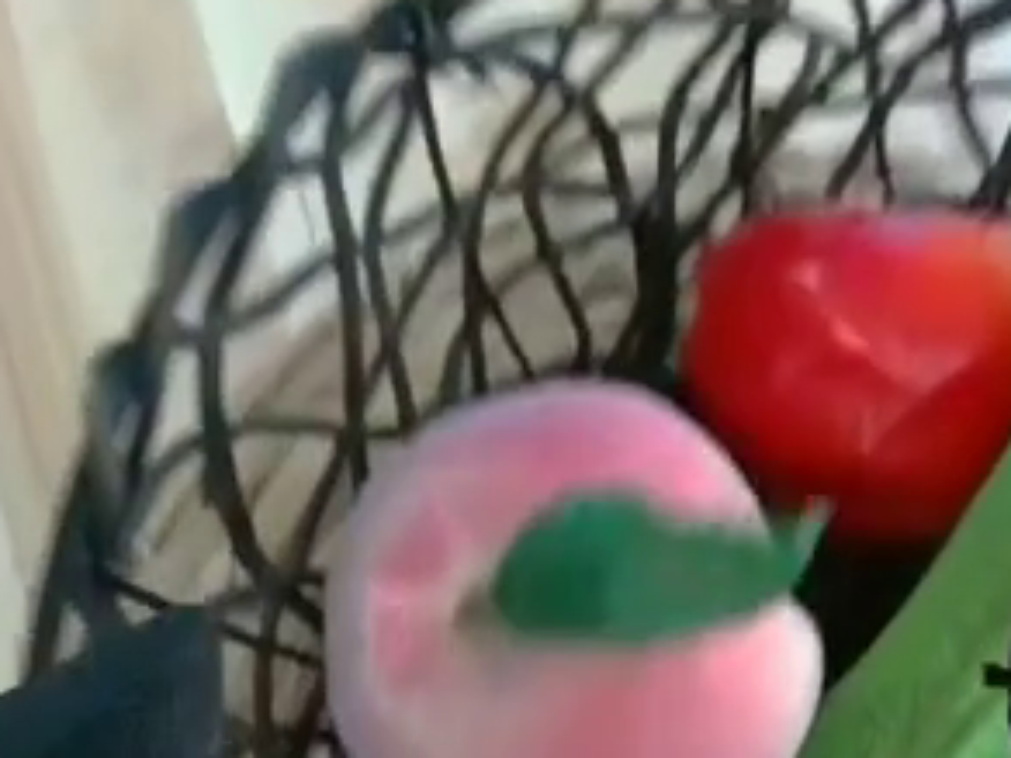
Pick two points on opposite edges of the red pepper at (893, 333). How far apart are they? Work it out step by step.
Physical size: about 6.1 cm
Edges: (860, 533), (914, 209)
Size in the image = sqrt((914 - 860)^2 + (533 - 209)^2) = 328 px
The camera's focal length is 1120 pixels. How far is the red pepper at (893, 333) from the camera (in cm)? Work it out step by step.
Depth = focal length * physical size / size in the image = 1120 * 6.1 / 328 = 20.8 cm
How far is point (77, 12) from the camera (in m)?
0.268
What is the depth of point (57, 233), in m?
0.253
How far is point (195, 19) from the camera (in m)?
0.271
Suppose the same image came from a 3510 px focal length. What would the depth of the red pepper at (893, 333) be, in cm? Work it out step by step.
Depth = focal length * physical size / size in the image = 3510 * 6.1 / 328 = 65.3 cm
